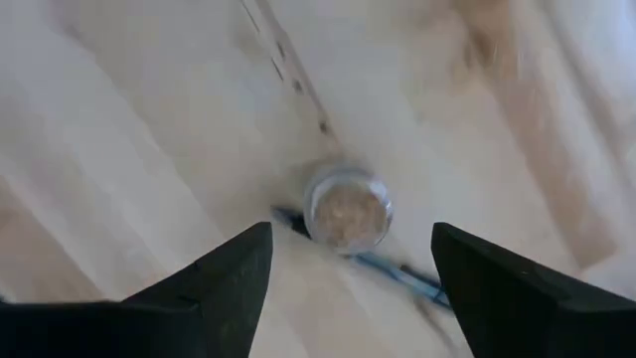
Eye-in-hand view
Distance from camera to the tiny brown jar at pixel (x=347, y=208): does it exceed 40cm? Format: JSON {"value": false}
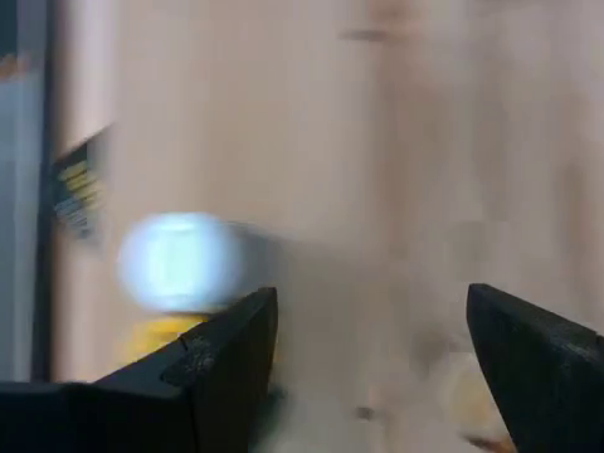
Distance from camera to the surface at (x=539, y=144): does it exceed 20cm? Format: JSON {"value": true}
